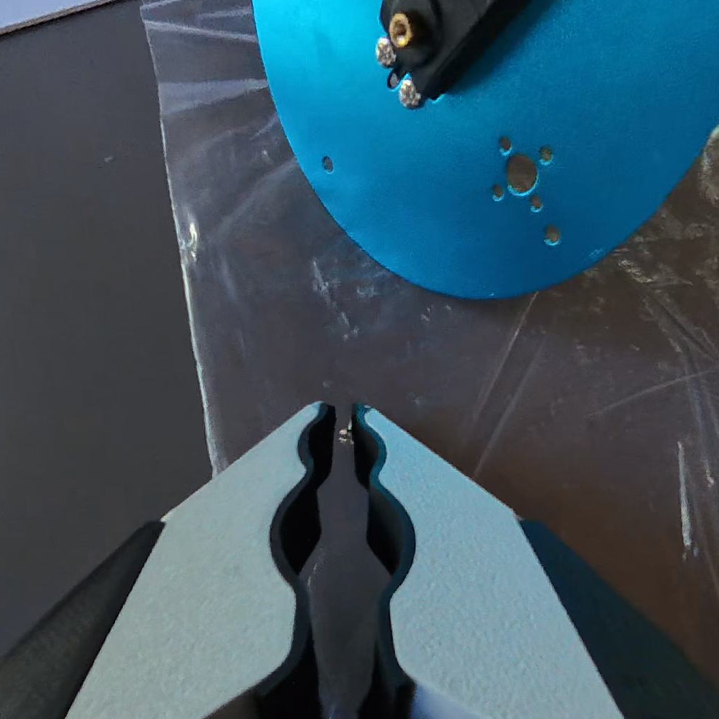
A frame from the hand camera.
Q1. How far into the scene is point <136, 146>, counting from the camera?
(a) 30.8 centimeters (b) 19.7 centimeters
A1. (b) 19.7 centimeters

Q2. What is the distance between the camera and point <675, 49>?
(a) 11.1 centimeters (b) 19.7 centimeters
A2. (a) 11.1 centimeters

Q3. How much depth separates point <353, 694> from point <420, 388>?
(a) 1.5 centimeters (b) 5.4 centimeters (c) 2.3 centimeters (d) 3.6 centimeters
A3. (d) 3.6 centimeters

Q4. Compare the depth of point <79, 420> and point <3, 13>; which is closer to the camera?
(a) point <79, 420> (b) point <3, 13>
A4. (a) point <79, 420>

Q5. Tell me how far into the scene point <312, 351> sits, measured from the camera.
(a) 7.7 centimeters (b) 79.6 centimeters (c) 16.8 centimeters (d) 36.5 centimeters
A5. (c) 16.8 centimeters

